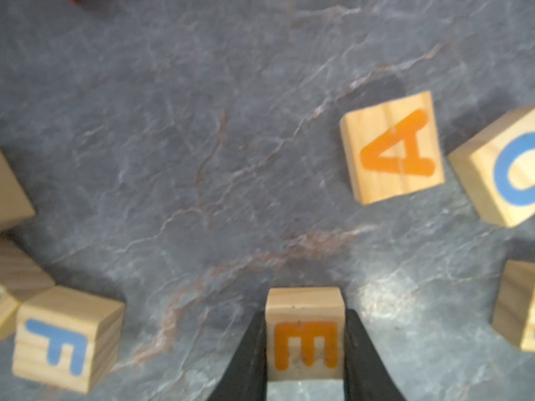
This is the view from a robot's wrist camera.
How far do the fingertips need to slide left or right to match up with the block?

Right 1.3 in

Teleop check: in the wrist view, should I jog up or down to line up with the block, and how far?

Up 2.7 in

